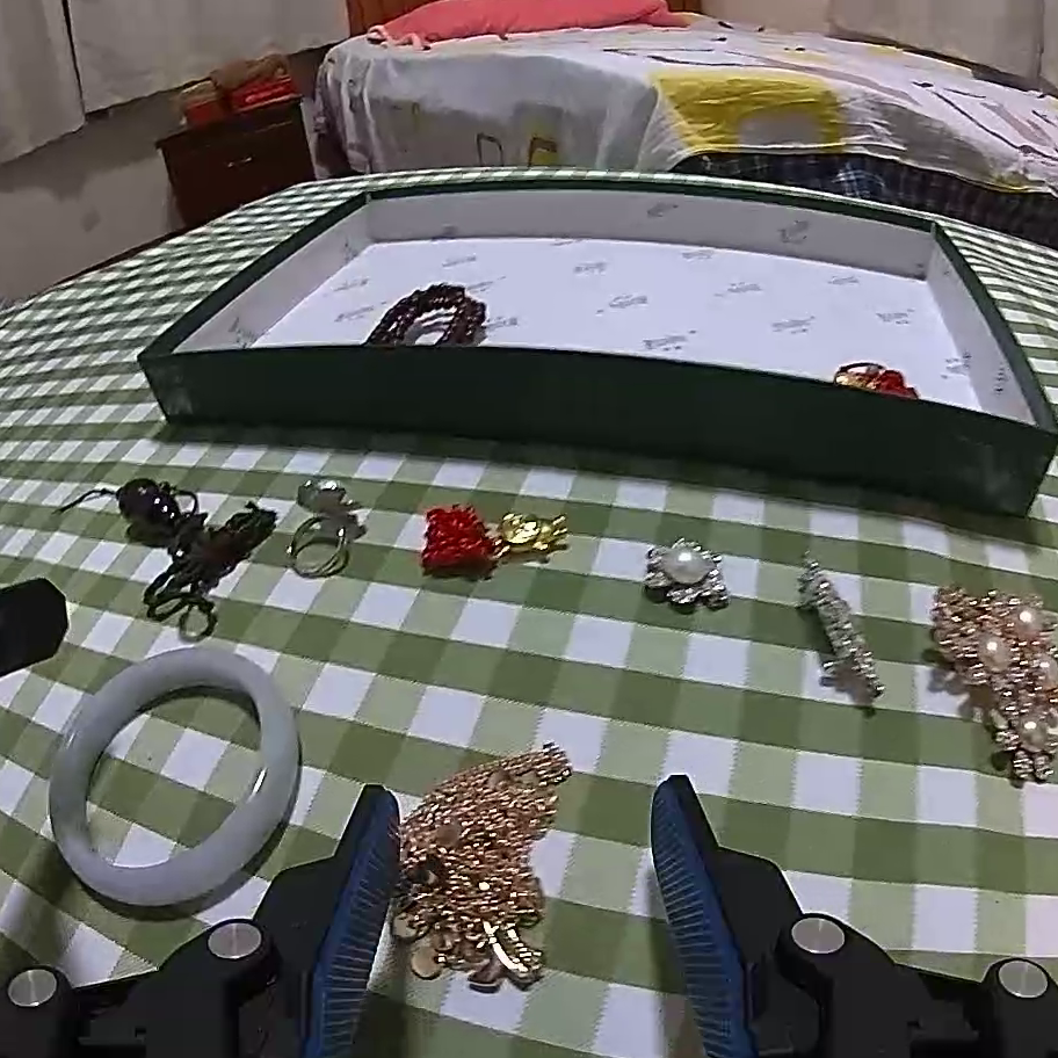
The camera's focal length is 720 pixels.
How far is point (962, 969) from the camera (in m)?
0.111
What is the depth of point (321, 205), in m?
0.552
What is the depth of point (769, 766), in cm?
14.8
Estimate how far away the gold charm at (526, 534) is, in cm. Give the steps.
Physical span ≈ 2.0 cm
Edges: (495, 538), (566, 531)
Span in pixels = √((566 − 495)² + (538 − 531)²) = 71 px
Depth = focal length × physical span / span in pixels = 720 × 2.0 / 71 = 20.3 cm
